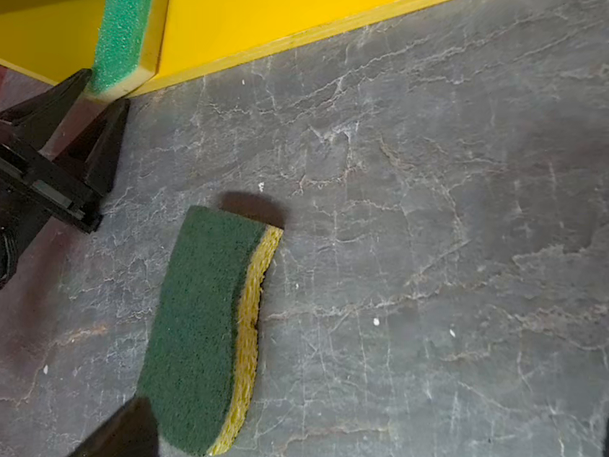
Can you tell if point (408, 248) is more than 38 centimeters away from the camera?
No.
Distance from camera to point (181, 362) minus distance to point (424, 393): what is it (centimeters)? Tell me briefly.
6.9 centimeters.
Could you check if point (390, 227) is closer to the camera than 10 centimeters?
No.
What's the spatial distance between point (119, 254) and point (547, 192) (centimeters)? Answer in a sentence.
I get 31.4 centimeters.
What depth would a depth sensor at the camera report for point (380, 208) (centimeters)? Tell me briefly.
24.1 centimeters from the camera.
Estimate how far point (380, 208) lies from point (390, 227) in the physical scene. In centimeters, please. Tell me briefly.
Looks like 1.1 centimeters.
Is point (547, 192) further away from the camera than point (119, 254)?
No.
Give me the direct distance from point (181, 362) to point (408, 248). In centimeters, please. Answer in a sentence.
The distance is about 13.5 centimeters.
